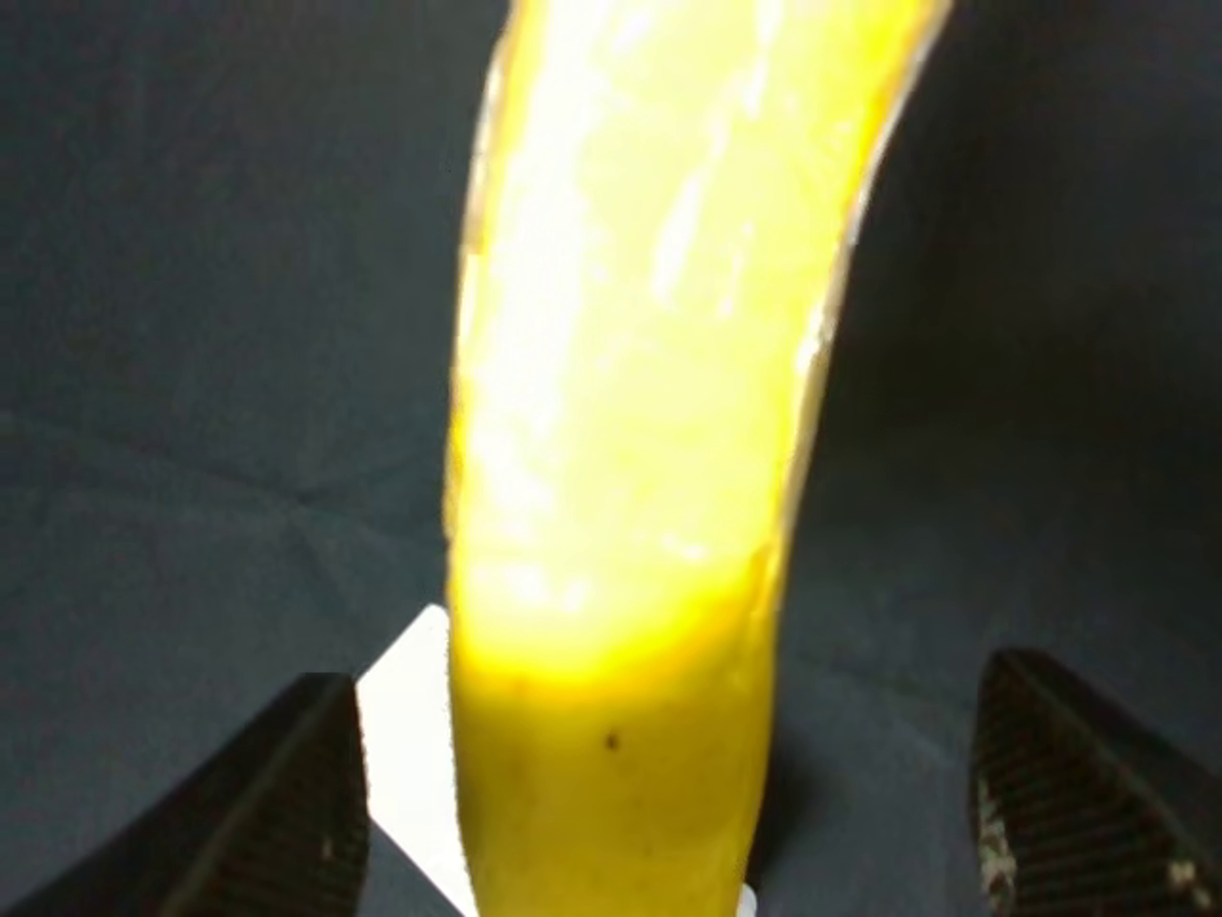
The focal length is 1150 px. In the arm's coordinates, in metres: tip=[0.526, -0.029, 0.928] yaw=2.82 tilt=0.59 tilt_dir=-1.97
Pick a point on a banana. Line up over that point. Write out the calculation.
Banana: pixel (631, 480)
Spot straight below the gripper: (654, 747)
Gap right in the picture ≈ -0.004 m
Gap up in the picture ≈ 0.023 m
Picture right, in the arm's axes = (cos(yaw), sin(yaw)) = (cos(2.82), sin(2.82)) = (-0.949, 0.316)
Picture up, in the arm's axes = (-sin(yaw), cos(yaw)) = (-0.316, -0.949)
Move = gap right × picture right + gap up × picture up = -0.004 × (-0.949, 0.316) + 0.023 × (-0.316, -0.949) = (-0.003, -0.023) m
Goal = tip + move = (0.526, -0.029) + (-0.003, -0.023) = (0.523, -0.052) m
Length of the move = √((-0.003)² + (-0.023)²) = 0.023 m
Lined up already (within 0.02 m)? 0.023 ≥ 0.02, so no
